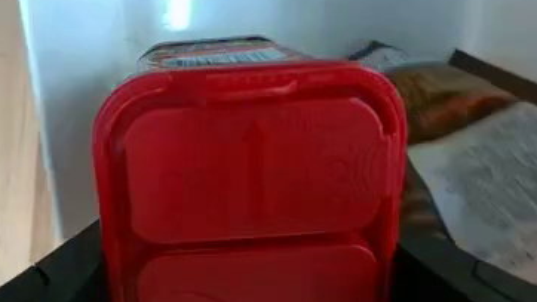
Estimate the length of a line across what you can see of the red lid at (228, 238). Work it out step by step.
True span ≈ 4.5 cm
Edge pixels: (103, 238), (396, 238)
Span in the image = 396 − 103 = 293 px
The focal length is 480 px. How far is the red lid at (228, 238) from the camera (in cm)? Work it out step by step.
Distance = focal length × true span / span in the image = 480 × 4.5 / 293 = 7.4 cm
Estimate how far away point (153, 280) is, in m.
0.071
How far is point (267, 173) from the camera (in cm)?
7.0
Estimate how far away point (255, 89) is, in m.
0.067
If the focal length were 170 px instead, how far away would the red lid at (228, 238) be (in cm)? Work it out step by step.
Distance = focal length × true span / span in the image = 170 × 4.5 / 293 = 2.6 cm
